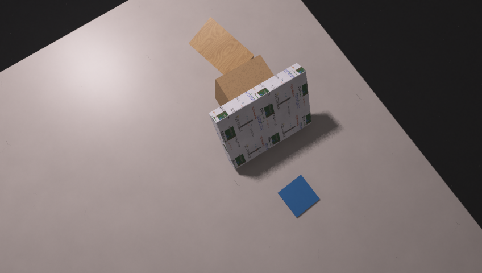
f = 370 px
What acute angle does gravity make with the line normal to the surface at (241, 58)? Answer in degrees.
roughly 19°
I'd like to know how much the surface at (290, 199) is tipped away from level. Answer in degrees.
roughly 0°
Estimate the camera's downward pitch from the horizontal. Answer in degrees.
roughly 77°
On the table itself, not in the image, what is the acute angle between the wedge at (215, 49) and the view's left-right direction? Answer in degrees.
roughly 42°
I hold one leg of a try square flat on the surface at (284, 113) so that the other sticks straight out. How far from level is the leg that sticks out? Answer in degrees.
roughly 32°
